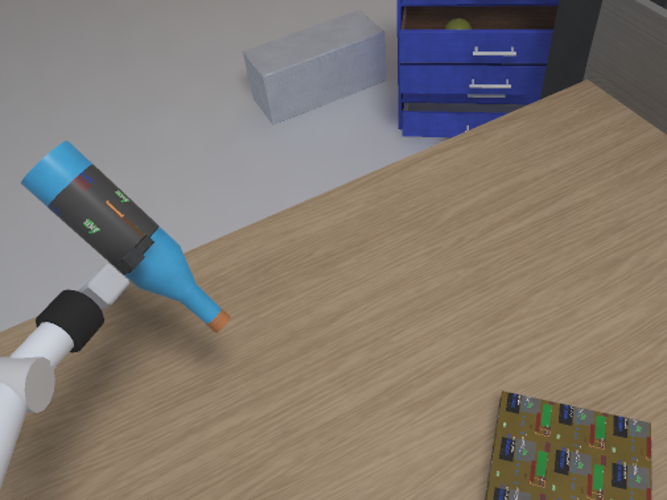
line length pixel [624, 12] to the box @ [569, 484] (mm): 886
the box @ [569, 484] depth estimate (mm): 805
camera depth of the bottle @ [118, 228] (mm): 773
